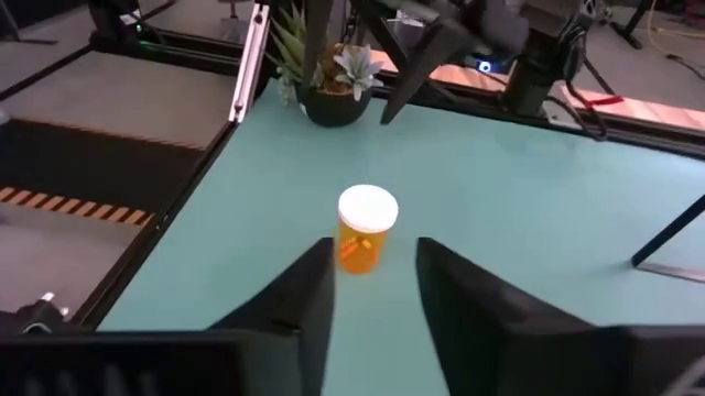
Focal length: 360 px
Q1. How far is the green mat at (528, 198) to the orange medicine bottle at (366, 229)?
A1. Around 23.6 cm.

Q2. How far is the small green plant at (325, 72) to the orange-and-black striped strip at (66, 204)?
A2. Around 114.7 cm.

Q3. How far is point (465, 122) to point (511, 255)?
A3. Around 23.1 cm.

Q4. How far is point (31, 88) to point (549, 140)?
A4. Around 198.7 cm.

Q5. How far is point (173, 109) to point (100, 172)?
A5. Around 42.3 cm.

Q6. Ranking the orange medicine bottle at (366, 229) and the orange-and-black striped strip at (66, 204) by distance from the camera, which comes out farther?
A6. The orange-and-black striped strip.

